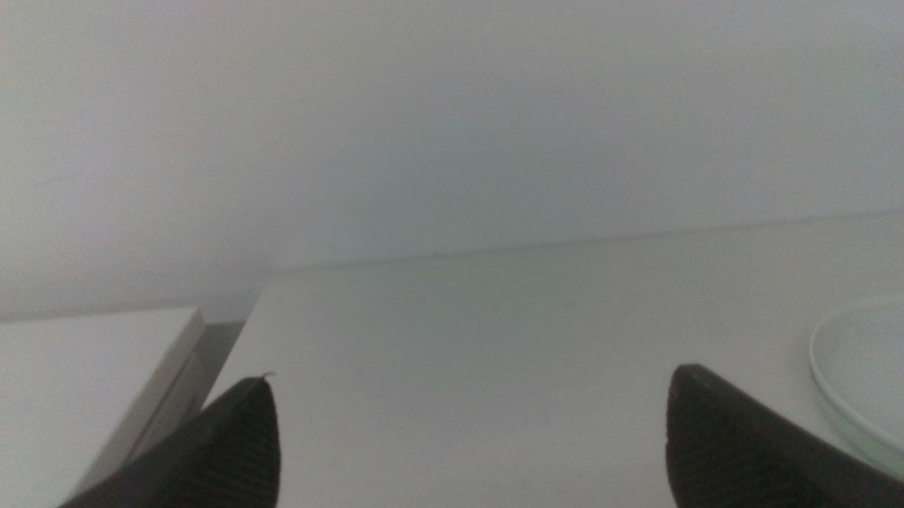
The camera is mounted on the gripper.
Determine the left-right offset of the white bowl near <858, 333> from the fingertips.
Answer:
Right: 11.3 in.
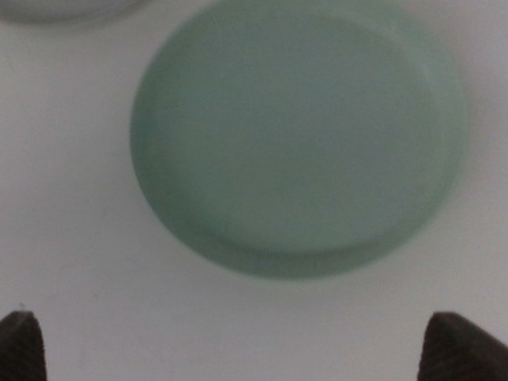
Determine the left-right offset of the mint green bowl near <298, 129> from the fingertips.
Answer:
Right: 2.1 in.
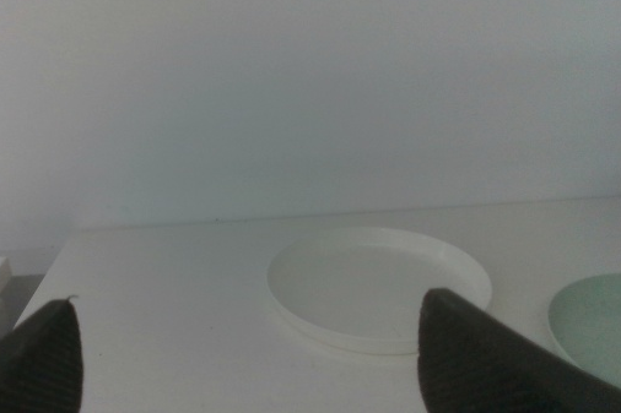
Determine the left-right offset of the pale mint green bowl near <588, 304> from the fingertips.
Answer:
Right: 10.8 in.
